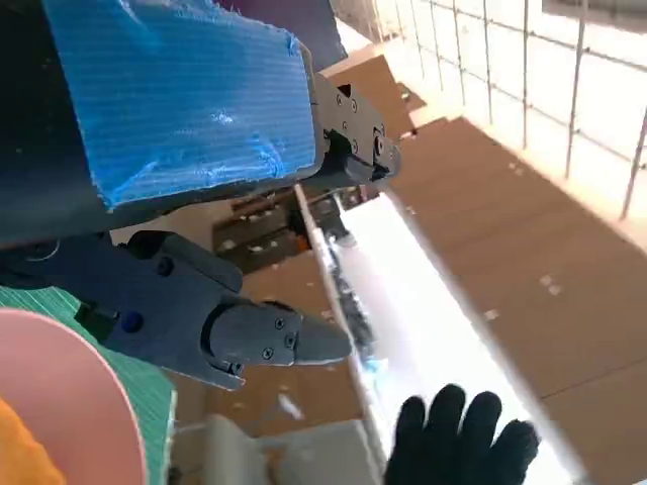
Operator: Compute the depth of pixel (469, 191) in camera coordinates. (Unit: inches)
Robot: 109.0 in
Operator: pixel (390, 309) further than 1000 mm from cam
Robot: Yes
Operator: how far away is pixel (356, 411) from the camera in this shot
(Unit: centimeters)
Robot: 183.5 cm
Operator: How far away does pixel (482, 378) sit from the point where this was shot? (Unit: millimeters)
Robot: 2044 mm
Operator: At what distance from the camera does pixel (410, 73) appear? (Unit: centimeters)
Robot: 477.4 cm
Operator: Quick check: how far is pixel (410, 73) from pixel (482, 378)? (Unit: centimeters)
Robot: 389.8 cm
